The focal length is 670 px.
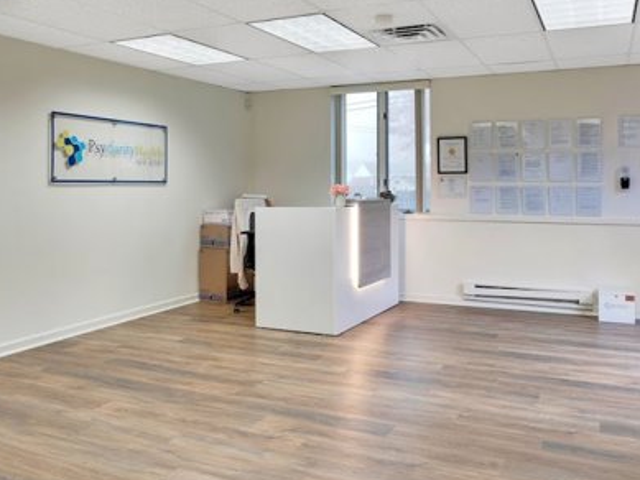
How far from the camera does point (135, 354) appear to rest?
4.96m

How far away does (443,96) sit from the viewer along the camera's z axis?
6980 mm

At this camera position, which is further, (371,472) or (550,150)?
(550,150)

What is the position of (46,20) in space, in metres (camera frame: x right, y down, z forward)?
(-1.83, -1.47, 4.33)

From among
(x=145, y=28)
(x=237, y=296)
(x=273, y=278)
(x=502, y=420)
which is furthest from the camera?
(x=237, y=296)

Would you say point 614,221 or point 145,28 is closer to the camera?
point 145,28

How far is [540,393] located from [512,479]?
1.27 m

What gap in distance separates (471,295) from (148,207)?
3369mm

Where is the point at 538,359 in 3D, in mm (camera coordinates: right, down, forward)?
(1549, 844, 4944)

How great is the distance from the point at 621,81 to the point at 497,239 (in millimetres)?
1861

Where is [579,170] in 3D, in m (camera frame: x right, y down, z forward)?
(2.48, -0.68, 6.60)

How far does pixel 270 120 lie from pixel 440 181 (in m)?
2.18

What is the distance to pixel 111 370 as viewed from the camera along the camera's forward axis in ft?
14.8

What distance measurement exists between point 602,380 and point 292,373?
6.50ft

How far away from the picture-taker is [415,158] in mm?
7279

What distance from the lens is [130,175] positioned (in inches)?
240

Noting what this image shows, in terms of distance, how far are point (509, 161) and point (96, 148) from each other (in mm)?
3995

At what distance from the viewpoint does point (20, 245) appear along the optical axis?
4.98 meters

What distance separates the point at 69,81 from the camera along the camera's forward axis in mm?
5355

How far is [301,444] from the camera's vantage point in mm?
3308

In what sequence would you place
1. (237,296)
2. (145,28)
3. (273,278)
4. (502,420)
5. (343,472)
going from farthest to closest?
(237,296)
(273,278)
(145,28)
(502,420)
(343,472)

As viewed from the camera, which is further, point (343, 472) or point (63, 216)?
point (63, 216)

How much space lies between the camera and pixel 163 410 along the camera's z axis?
3.77 m
